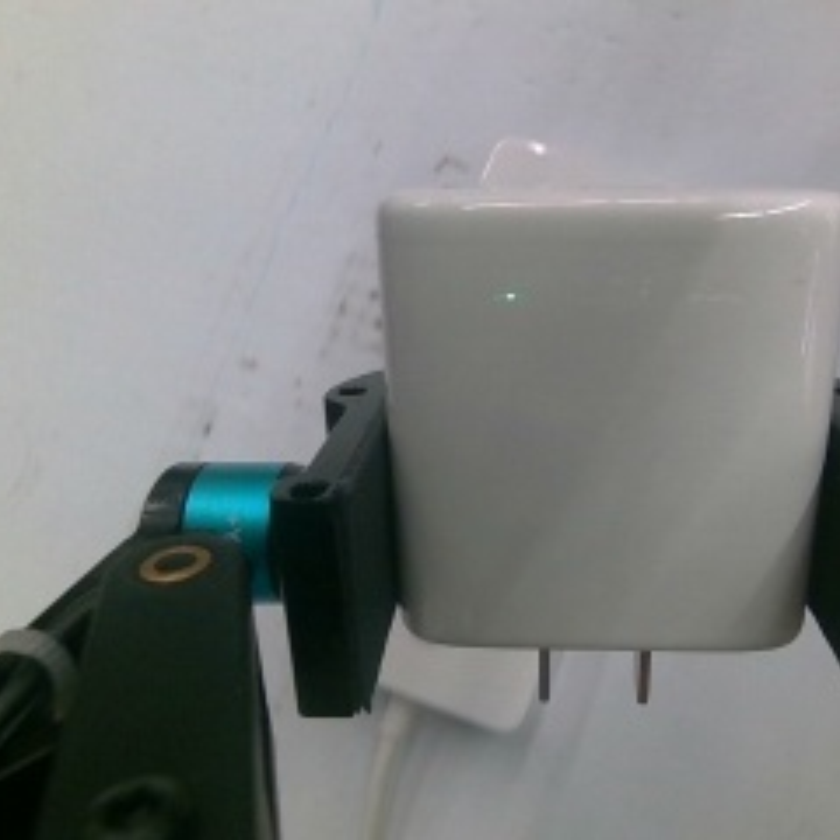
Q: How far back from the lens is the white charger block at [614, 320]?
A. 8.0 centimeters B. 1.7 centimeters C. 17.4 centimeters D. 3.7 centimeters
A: A. 8.0 centimeters
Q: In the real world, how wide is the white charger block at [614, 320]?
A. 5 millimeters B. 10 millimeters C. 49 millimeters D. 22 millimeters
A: C. 49 millimeters
